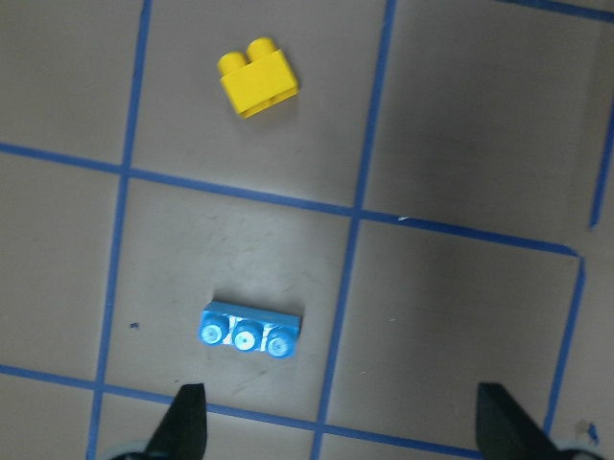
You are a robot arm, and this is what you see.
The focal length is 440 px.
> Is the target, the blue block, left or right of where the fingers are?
Left.
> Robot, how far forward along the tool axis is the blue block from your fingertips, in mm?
260 mm.
